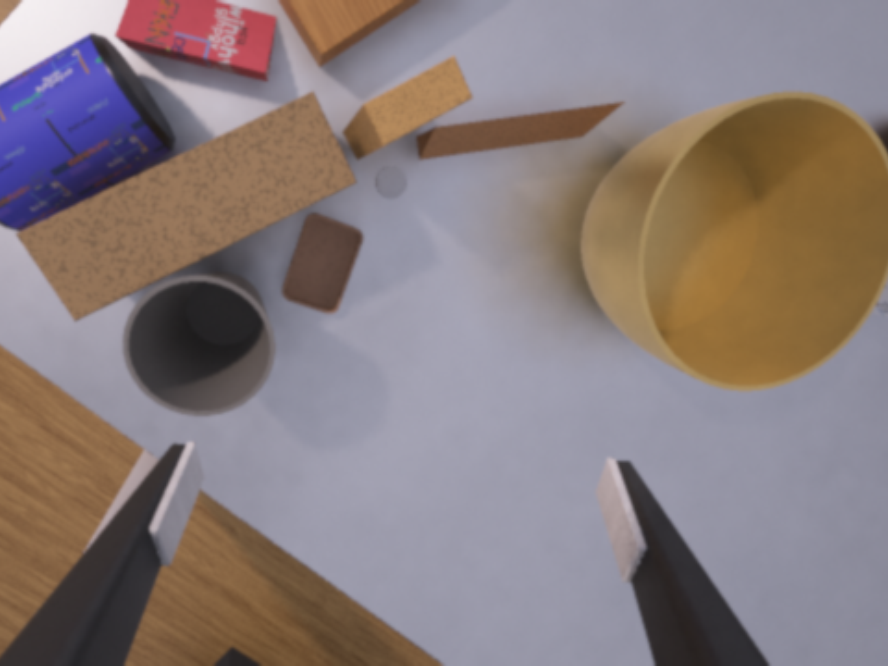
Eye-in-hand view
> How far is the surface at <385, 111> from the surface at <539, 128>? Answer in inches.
6.4 inches.
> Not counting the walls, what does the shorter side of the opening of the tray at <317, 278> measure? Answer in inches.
1.5 inches.
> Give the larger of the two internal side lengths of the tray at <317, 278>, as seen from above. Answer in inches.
2.4 inches.
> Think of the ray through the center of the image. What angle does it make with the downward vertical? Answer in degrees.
20 deg.
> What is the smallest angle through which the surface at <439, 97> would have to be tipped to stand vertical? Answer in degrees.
90 deg.
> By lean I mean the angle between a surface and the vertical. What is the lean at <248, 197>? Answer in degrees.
90 deg.
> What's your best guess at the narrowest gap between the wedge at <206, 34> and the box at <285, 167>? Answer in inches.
1.2 inches.
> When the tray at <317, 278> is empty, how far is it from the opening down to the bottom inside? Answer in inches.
0.3 inches.
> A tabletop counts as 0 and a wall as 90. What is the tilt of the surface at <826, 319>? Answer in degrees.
88 deg.
